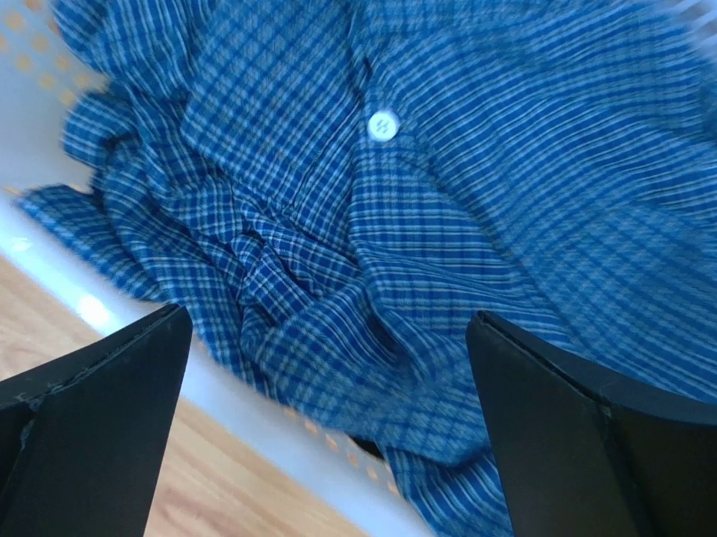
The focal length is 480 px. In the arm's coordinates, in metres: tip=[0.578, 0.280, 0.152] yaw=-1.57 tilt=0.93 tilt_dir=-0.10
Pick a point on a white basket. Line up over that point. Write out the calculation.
White basket: at (228, 397)
Going straight down, the gripper lands at: (312, 313)
Error right in the picture ≈ -0.033 m
Error up in the picture ≈ -0.028 m
Picture right, in the arm's axes = (cos(yaw), sin(yaw)) = (cos(-1.57), sin(-1.57)) = (0.001, -1.000)
Picture up, in the arm's axes = (-sin(yaw), cos(yaw)) = (1.000, 0.001)
Move = error right · picture right + error up · picture up = -0.033 · (0.001, -1.000) + (-0.028) · (1.000, 0.001) = (-0.028, 0.033) m
Target = tip + move = (0.578, 0.280) + (-0.028, 0.033) = (0.550, 0.313) m
Distance to move = √((-0.028)² + 0.033²) = 0.043 m
Lined up already (within 0.02 m)? 0.043 ≥ 0.02, so no
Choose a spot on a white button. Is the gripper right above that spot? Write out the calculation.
White button: at (382, 125)
Going straight down, the gripper lands at: (312, 313)
Error right in the picture ≈ 0.038 m
Error up in the picture ≈ 0.091 m
Picture right, in the arm's axes = (cos(yaw), sin(yaw)) = (cos(-1.57), sin(-1.57)) = (0.001, -1.000)
Picture up, in the arm's axes = (-sin(yaw), cos(yaw)) = (1.000, 0.001)
Move = error right · picture right + error up · picture up = 0.038 · (0.001, -1.000) + 0.091 · (1.000, 0.001) = (0.091, -0.038) m
Target = tip + move = (0.578, 0.280) + (0.091, -0.038) = (0.669, 0.242) m
Distance to move = √(0.091² + (-0.038)²) = 0.099 m
Lined up (within 0.02 m)? 0.099 ≥ 0.02, so no
